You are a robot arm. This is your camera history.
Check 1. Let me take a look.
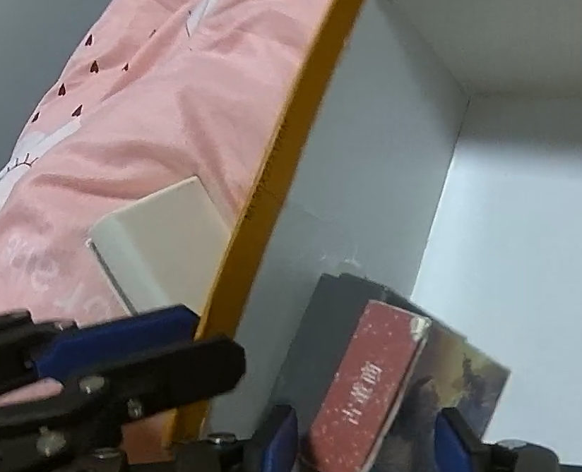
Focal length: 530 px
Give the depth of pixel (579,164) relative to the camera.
21.8cm

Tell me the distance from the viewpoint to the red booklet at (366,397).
16.4cm

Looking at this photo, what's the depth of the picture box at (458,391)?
17.7cm

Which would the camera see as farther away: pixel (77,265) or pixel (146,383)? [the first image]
Pixel (77,265)

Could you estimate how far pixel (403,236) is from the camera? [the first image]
24.9cm

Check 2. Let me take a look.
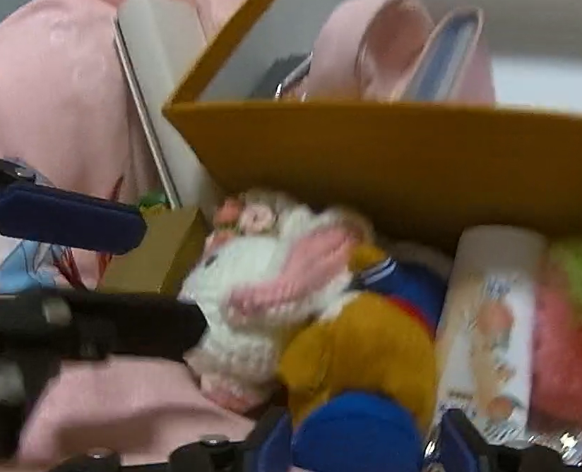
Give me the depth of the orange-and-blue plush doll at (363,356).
17.5cm

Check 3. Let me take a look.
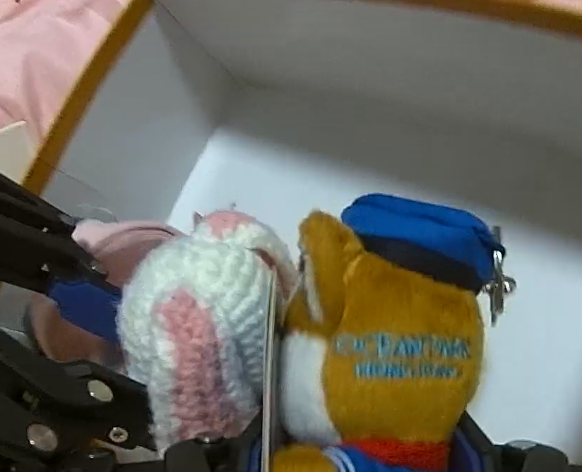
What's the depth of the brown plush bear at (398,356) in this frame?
11.6cm

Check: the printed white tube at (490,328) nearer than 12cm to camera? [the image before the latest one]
Nope

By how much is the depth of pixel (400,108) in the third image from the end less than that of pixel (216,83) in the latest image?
7.6cm

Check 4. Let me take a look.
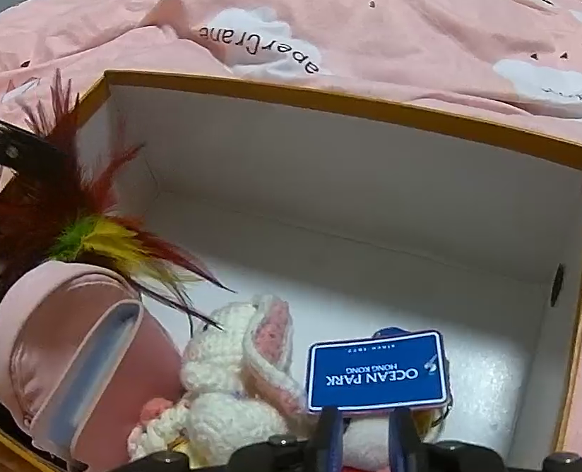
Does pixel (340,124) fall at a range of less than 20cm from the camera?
Nope

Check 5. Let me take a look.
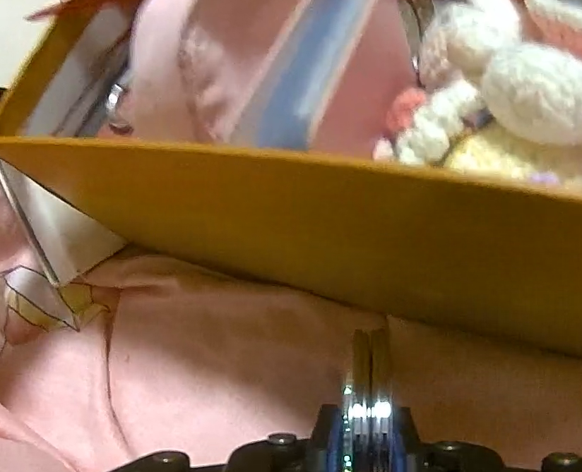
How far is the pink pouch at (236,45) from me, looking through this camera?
14.1cm

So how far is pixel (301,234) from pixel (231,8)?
6.7cm

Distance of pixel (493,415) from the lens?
15.9cm

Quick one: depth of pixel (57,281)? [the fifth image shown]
23.9cm

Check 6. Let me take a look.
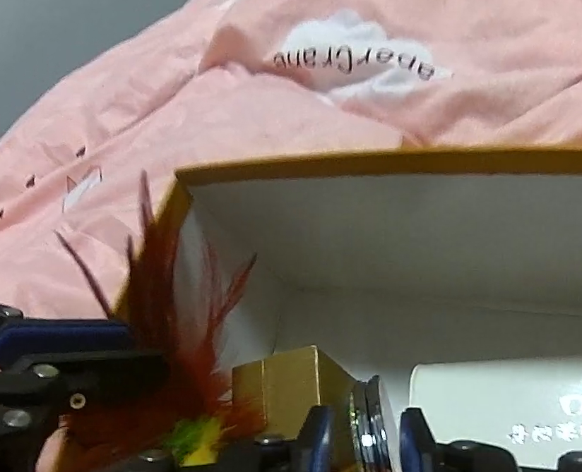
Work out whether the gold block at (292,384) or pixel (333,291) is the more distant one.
Pixel (333,291)

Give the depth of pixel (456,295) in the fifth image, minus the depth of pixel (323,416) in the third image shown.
2.8cm

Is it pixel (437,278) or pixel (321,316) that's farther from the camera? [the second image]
Pixel (437,278)

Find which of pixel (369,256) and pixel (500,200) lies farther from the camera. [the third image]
Pixel (500,200)

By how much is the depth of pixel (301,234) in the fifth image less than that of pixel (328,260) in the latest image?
10.8cm

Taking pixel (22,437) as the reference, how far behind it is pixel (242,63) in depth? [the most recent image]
38.0cm

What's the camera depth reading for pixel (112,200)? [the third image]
28.2cm

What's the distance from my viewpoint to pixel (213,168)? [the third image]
32.3cm

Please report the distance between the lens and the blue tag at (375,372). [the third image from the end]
21.5cm

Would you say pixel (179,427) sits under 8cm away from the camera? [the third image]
Nope

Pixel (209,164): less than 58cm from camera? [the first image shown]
Yep

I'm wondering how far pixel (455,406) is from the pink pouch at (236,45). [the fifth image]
13.3cm

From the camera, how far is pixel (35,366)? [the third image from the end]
20.1cm

